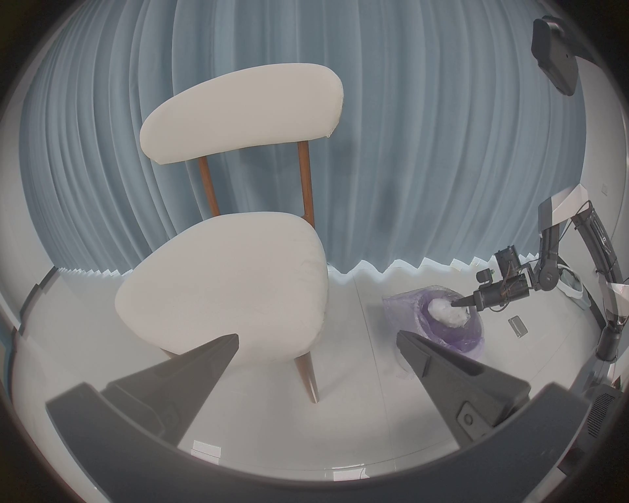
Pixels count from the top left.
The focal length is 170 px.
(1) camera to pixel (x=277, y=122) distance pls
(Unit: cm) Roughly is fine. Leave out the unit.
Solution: 29
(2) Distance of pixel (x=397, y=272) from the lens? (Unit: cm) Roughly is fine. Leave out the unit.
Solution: 87
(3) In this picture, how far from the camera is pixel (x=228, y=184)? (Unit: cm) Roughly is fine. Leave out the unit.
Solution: 58
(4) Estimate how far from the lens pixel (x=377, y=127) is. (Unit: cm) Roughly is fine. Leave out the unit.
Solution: 48
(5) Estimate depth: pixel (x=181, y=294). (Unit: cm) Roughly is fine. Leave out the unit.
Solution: 21
